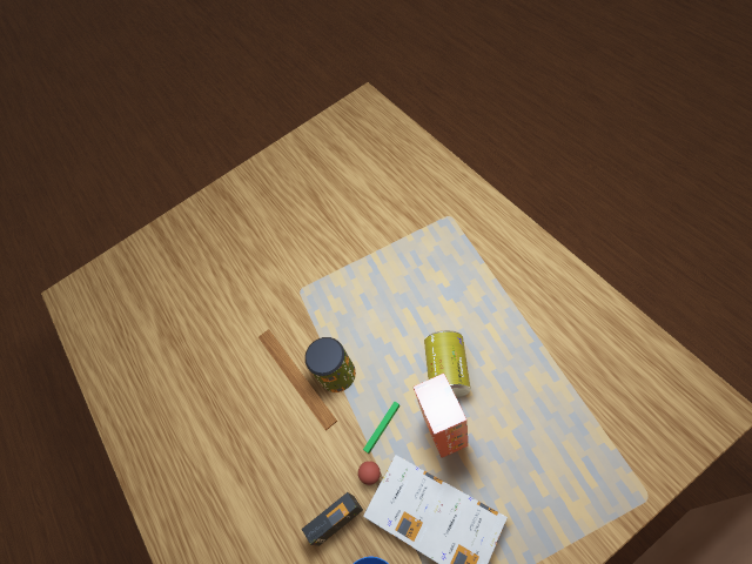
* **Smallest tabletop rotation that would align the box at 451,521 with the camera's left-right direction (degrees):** 30
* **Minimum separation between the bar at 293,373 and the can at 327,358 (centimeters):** 1.7
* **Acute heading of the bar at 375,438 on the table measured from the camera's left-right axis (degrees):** 56
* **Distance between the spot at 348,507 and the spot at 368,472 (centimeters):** 6.5
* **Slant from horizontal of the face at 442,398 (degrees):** 0
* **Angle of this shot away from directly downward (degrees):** 30
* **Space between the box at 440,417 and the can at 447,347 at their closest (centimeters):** 1.2
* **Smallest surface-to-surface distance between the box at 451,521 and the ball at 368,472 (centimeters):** 0.7
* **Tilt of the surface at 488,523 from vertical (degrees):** 90
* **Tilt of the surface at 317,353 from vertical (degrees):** 90
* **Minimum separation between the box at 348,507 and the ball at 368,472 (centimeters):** 2.6
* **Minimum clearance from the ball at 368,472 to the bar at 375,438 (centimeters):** 1.6
